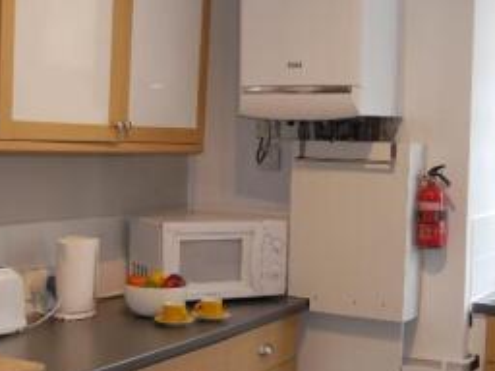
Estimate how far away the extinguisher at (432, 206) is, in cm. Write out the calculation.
Edge pixels: (433, 166), (430, 249)
Actual size ≈ 28.8 cm
Size in the image = √((433 − 430)² + (249 − 166)²) = 83 px
Focal length ≈ 910 px
Distance from the camera = focal length × actual size / size in the image = 910 × 28.8 / 83 = 315.8 cm
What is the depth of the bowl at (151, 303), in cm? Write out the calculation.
Edge pixels: (123, 298), (186, 300)
Actual size ≈ 21.1 cm
Size in the image = √((186 − 123)² + (300 − 298)²) = 63 px
Distance from the camera = focal length × actual size / size in the image = 910 × 21.1 / 63 = 304.8 cm
